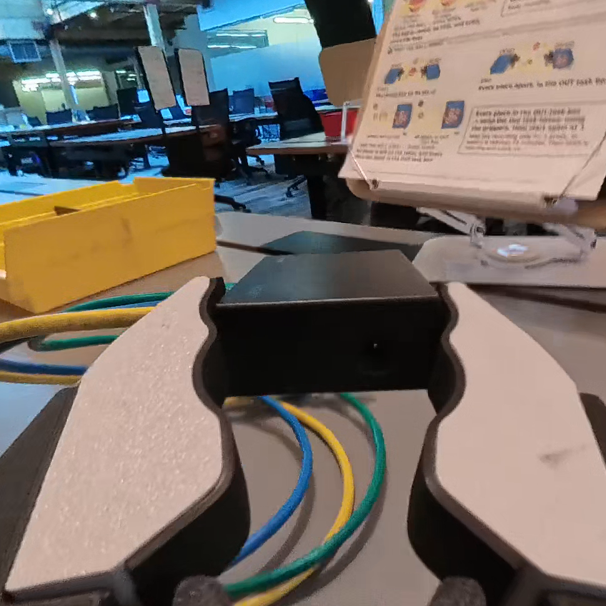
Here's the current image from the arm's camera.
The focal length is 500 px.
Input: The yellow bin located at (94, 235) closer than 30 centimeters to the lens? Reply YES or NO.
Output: NO.
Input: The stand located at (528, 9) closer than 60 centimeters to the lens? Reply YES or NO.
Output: YES.
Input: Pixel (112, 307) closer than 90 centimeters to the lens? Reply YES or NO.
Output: YES.
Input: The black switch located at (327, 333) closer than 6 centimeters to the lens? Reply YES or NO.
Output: NO.
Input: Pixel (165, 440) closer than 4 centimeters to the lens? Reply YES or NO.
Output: NO.
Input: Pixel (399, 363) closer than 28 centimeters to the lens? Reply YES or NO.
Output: YES.
